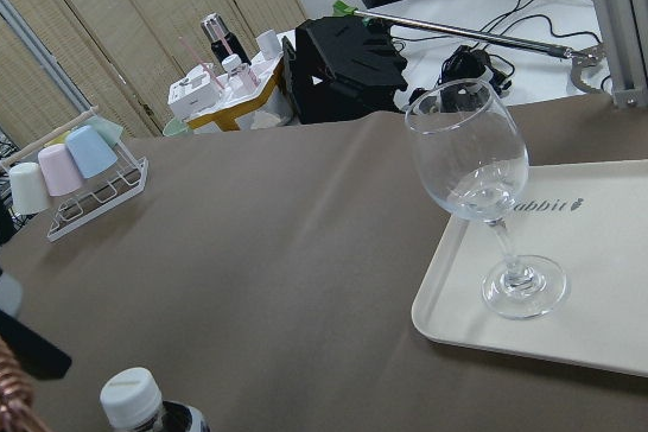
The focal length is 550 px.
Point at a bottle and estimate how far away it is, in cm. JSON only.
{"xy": [158, 431], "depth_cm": 27.9}
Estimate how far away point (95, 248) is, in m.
0.99
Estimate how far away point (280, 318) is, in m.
0.60
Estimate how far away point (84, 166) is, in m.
1.04
